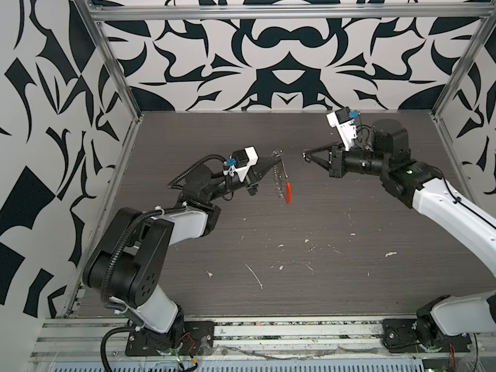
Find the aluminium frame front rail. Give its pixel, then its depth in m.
(254, 339), 0.765 m
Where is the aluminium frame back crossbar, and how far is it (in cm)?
(483, 12), 96.5 cm
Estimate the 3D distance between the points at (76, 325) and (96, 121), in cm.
58.0
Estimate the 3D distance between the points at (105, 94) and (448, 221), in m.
1.059
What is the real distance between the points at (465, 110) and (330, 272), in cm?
73.8
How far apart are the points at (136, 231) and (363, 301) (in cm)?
59.8
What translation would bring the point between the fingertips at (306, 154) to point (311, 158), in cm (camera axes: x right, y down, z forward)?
1.3, 1.1, -1.1
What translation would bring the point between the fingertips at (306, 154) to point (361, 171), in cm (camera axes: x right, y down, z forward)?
11.0, 3.5, -7.9
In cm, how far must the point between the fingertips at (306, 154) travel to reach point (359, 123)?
14.9
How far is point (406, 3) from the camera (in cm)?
96.2
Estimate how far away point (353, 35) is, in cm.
104.7
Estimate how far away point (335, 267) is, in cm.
87.0
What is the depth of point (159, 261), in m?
0.499
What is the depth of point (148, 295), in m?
0.495
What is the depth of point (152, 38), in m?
1.041
